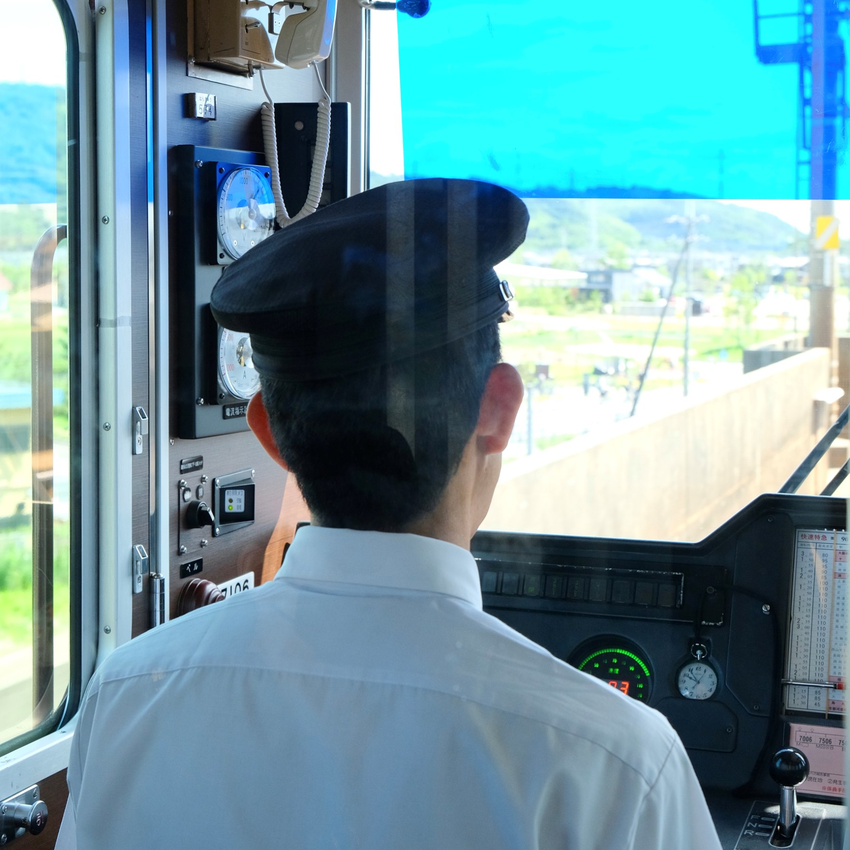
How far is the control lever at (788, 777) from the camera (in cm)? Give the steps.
Opposite edges: (789, 747), (789, 844)
Real size ≈ 9.6 cm
Size in the image = 844 - 747 = 97 px
Focal length ≈ 1580 px
Depth = focal length · real size / size in the image = 1580 · 9.6 / 97 = 156.4 cm
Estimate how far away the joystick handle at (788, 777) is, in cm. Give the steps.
Opposite edges: (793, 747), (772, 844)
Real size ≈ 9.8 cm
Size in the image = √((793 - 772)² + (844 - 747)²) = 99 px
Depth = focal length · real size / size in the image = 1580 · 9.8 / 99 = 156.4 cm
